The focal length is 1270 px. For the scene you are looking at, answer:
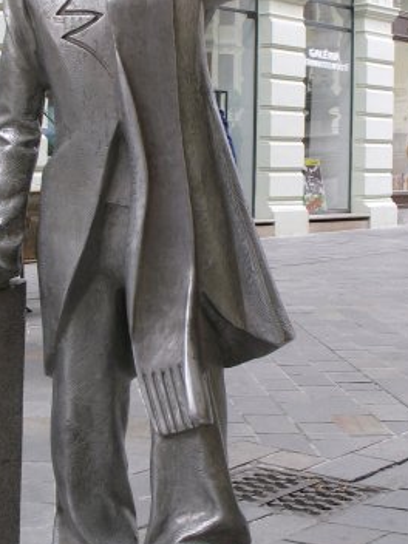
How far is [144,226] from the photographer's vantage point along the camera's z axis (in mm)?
2754

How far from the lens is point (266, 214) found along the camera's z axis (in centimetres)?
1741

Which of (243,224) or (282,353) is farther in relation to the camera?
(282,353)

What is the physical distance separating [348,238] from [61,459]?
14.6 m

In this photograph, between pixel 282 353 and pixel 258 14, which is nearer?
pixel 282 353

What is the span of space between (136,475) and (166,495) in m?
2.24

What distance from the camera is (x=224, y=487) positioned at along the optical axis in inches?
111

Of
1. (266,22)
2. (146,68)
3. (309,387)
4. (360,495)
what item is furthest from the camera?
(266,22)

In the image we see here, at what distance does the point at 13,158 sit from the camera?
292cm

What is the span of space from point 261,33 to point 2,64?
14806 mm

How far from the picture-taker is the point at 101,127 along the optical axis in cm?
277

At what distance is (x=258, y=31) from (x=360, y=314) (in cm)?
848

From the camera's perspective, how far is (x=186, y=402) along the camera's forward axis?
2755 mm

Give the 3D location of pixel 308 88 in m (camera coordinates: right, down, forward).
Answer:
(1.53, -2.68, 18.47)

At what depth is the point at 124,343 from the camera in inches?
114

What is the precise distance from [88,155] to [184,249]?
30 cm

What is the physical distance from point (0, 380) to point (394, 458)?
290 cm

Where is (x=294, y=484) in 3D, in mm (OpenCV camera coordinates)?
(349, 823, 4996)

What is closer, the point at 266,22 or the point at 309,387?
the point at 309,387

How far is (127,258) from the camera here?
2766 mm

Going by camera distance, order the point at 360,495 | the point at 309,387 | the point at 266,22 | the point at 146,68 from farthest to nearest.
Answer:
the point at 266,22, the point at 309,387, the point at 360,495, the point at 146,68

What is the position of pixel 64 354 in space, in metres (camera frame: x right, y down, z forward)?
(-0.32, 0.19, 2.87)

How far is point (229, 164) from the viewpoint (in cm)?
286
